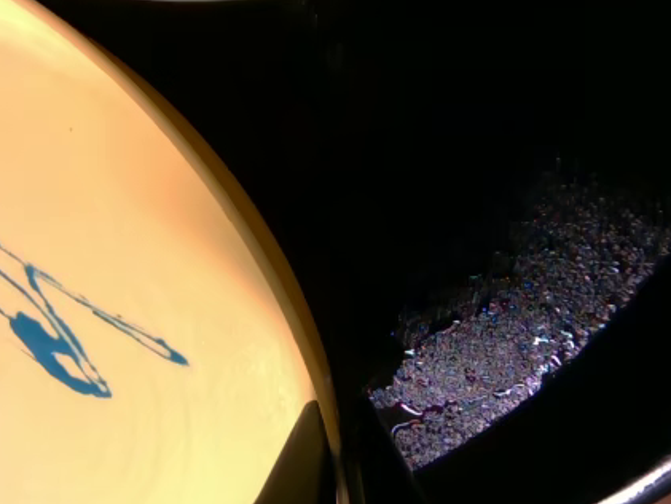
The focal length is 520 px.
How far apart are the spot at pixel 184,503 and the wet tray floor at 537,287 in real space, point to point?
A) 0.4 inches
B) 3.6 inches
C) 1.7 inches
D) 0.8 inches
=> B) 3.6 inches
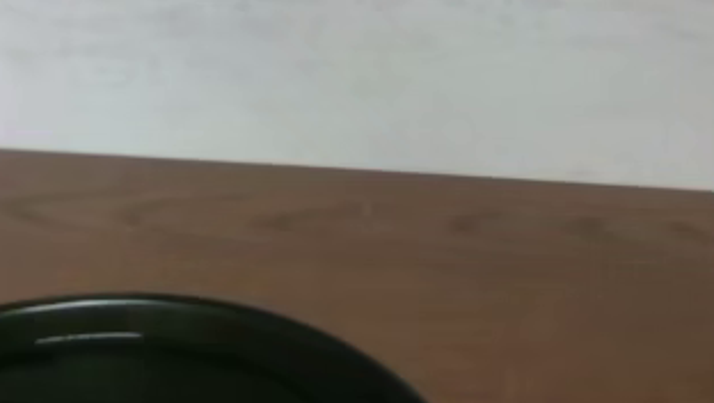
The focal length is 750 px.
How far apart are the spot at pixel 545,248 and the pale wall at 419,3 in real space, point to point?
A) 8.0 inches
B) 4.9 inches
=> A) 8.0 inches
